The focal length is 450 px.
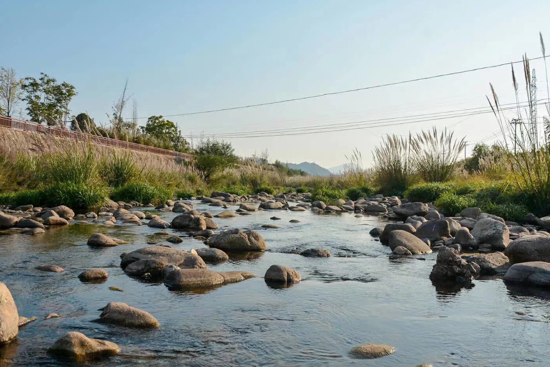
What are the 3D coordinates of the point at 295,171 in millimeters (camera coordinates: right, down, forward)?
(2356, -1305, 50489)

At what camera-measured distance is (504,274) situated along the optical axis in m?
4.90

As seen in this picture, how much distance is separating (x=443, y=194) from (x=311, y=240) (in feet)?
22.4

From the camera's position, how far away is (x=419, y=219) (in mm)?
9888

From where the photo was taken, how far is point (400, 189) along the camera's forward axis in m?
19.0

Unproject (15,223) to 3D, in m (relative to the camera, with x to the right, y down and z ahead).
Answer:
(-4.59, 0.70, 7.98)

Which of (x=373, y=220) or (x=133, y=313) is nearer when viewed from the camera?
(x=133, y=313)

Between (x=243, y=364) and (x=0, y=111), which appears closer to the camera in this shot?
(x=243, y=364)

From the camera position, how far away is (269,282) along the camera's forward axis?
4.51 meters

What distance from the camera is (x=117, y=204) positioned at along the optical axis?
12464 mm

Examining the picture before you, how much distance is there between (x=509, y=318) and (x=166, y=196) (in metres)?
12.5

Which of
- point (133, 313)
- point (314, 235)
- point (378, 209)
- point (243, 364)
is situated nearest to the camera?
point (243, 364)

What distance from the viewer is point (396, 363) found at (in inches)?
102

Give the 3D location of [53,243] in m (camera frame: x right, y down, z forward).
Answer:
(-3.18, 0.86, 6.46)

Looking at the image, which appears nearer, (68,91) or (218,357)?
(218,357)

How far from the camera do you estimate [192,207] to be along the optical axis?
511 inches

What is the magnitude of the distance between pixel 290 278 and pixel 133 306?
1.62 meters

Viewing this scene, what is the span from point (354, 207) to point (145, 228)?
8.18 metres

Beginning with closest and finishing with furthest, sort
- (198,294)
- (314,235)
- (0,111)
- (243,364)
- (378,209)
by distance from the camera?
(243,364)
(198,294)
(314,235)
(378,209)
(0,111)

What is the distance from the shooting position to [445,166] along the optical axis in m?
18.2

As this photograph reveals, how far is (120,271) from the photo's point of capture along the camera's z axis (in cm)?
482

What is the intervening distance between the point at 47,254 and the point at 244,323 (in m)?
3.51

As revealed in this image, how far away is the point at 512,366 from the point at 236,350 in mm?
1608
